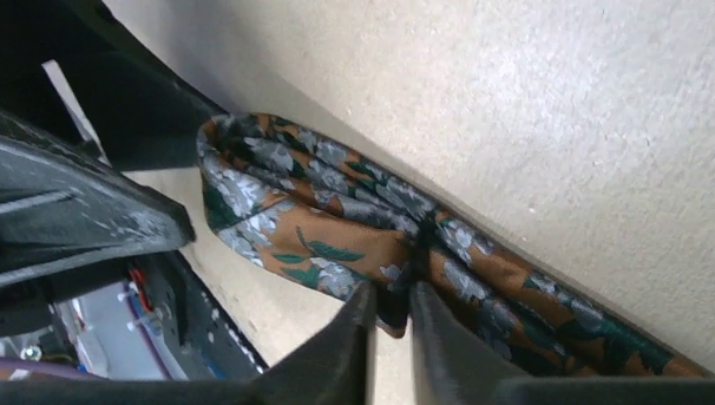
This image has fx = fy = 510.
Can you tell how far the spot at pixel (540, 182) is from the camera?
A. 11.6cm
B. 17.0cm
C. 8.0cm
D. 5.5cm
A.
Depth reading at the spot at pixel (466, 51)?
A. 12.3cm
B. 18.7cm
C. 28.4cm
A.
Measure how far the spot at pixel (294, 200) and the spot at pixel (411, 158) are from each other.
A. 3.6cm
B. 2.5cm
A.
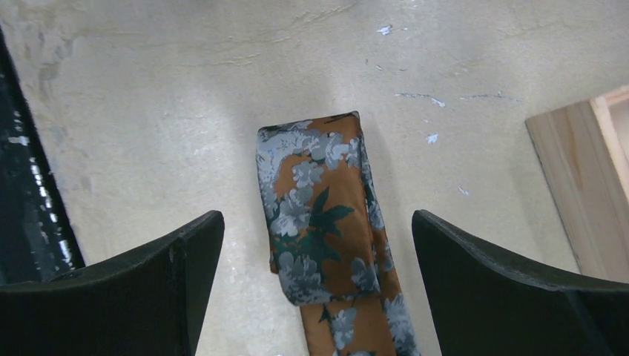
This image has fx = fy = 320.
Can you tell how far the spot at pixel (395, 222) is from the camera?
A. 19.4cm
B. 9.2cm
C. 40.8cm
A.
Depth reading at the spot at pixel (79, 23)?
A. 19.9cm
B. 42.1cm
C. 9.4cm
A.
Measure how far the spot at pixel (60, 283) and the spot at pixel (280, 106) are from each other.
A. 14.8cm
B. 31.8cm
A.
